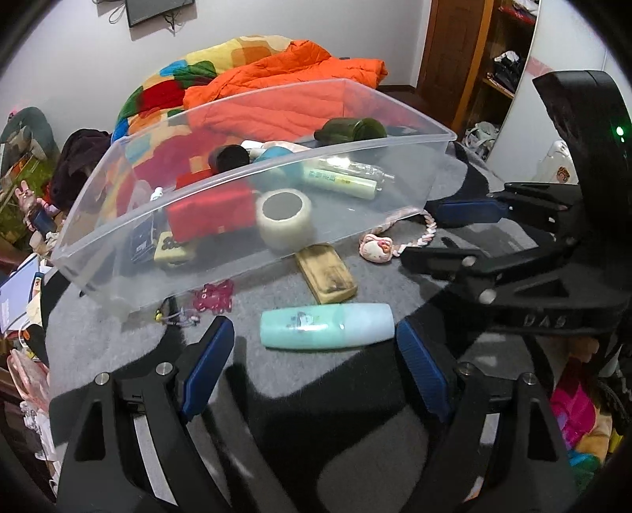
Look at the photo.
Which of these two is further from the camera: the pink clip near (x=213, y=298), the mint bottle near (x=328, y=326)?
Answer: the pink clip
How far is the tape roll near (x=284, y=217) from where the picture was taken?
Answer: ~12.8 cm
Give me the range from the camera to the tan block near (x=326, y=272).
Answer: ~14.3 cm
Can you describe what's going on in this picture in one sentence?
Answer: Black gripper jaws with blue pads reach over a grey and black patterned cloth holding a clear bin of assorted items, with a bottle, a wooden block and other small things lying beside it.
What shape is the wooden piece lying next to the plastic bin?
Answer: A rectangular block
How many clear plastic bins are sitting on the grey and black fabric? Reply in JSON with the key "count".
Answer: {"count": 1}
